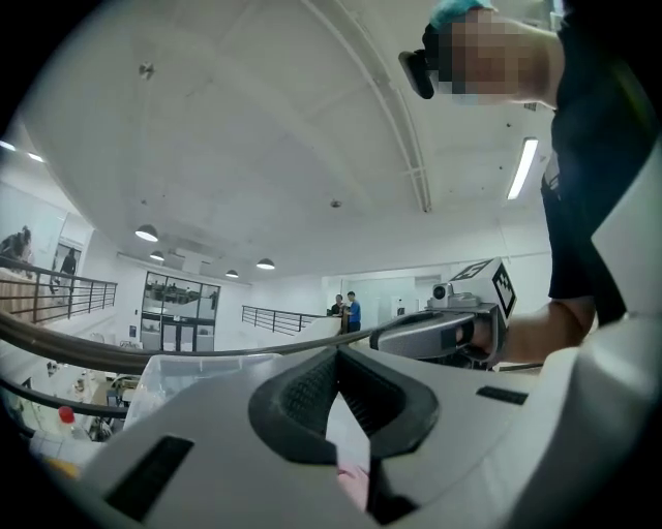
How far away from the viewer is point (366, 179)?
109.19 inches

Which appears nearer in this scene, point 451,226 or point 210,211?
point 451,226

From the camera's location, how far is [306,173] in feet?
8.81

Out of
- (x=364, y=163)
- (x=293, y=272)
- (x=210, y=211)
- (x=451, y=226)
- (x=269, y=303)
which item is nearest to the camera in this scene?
(x=364, y=163)

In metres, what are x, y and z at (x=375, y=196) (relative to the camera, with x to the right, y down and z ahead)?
(0.947, -1.550, 3.245)

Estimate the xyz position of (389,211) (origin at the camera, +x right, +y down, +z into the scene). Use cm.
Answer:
(140.0, -137.9, 366.4)

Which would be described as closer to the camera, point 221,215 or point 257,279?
point 221,215

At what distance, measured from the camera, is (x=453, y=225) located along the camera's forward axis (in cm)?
281.2

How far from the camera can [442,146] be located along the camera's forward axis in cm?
170.2

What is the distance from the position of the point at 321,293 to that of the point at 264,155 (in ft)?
12.61

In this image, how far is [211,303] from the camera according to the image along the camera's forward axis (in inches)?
238.62

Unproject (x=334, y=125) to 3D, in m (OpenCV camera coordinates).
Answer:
(0.018, -1.991, 1.764)

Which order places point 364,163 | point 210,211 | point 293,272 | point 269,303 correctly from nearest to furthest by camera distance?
point 364,163
point 210,211
point 293,272
point 269,303

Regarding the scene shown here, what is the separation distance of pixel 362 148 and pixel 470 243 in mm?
2767

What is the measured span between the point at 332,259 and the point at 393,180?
2.54 meters

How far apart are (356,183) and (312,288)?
11.008 feet

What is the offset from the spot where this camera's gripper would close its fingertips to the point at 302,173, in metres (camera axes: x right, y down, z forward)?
(-0.593, -1.833, 2.579)

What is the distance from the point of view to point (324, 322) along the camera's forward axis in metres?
3.32

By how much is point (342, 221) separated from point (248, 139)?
3.01 m

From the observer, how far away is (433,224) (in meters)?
3.06

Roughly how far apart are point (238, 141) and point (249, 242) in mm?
3790

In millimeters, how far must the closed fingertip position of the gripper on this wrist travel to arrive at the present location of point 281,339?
6152

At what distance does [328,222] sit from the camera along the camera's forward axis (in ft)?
14.40

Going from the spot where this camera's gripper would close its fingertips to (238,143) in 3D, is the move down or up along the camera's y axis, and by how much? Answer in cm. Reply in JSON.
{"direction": "up", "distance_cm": 208.7}

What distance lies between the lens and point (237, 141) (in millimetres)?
1896

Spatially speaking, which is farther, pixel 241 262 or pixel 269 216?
pixel 241 262

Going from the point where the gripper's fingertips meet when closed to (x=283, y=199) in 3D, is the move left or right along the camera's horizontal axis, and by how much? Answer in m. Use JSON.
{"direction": "left", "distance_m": 1.174}
